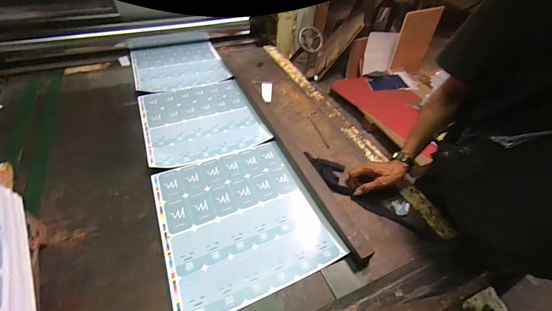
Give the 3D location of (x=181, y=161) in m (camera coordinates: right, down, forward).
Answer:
(-0.262, 0.018, 0.722)

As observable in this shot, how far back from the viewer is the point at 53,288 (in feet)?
1.588

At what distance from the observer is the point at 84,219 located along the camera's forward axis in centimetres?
59.6

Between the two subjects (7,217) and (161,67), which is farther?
(161,67)

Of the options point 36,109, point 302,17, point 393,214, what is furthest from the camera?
point 302,17

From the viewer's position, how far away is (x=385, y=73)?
2.621m

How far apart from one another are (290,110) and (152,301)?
681mm

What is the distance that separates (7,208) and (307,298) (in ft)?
1.751

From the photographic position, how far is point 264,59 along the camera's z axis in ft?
4.010

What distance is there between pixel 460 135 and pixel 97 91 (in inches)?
44.57

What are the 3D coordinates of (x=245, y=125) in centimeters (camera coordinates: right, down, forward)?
(-10.1, -9.6, 84.3)

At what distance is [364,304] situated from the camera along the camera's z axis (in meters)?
0.481

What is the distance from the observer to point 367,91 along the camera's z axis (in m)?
2.385

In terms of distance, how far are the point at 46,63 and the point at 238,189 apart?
1.017 meters

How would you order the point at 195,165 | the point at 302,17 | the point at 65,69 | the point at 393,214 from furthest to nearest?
the point at 302,17 > the point at 65,69 > the point at 195,165 > the point at 393,214

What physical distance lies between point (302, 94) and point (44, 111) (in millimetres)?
874

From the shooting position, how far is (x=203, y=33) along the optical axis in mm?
1274

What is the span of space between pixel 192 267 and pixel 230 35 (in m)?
1.135

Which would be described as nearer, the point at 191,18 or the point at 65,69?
the point at 65,69

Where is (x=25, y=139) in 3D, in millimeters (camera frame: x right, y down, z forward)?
(-735, -47, 759)

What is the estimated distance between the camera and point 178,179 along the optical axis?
2.238 feet

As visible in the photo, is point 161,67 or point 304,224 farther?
point 161,67

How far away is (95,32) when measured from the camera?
110.3cm
